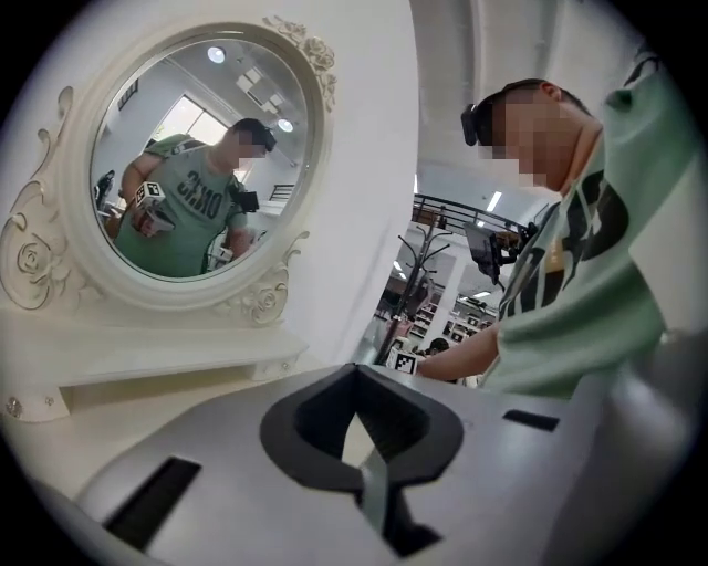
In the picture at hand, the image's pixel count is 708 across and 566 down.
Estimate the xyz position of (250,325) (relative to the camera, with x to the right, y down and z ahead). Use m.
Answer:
(-0.293, 0.119, 0.418)

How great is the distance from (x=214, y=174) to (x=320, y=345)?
900 mm

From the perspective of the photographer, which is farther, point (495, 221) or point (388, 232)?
point (495, 221)

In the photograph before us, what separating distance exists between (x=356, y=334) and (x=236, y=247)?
1351 millimetres

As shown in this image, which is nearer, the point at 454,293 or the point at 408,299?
the point at 408,299

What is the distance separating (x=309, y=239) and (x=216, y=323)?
35.8 cm

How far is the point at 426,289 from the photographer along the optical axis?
1.083 metres

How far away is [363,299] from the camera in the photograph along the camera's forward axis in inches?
52.18

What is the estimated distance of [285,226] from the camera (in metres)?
0.418

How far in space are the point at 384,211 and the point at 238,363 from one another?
42.73 inches

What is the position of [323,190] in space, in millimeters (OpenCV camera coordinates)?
(-100, -299, 492)

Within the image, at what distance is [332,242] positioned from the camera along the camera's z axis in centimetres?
65.5

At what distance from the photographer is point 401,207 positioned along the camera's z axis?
1361mm

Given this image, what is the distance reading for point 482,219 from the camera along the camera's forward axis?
3.619 meters

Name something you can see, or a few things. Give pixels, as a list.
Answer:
- tabletop (112,402)

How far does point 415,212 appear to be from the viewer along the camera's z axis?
377.4cm

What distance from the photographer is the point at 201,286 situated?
0.281 meters

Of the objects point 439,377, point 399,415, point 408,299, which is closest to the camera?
point 399,415
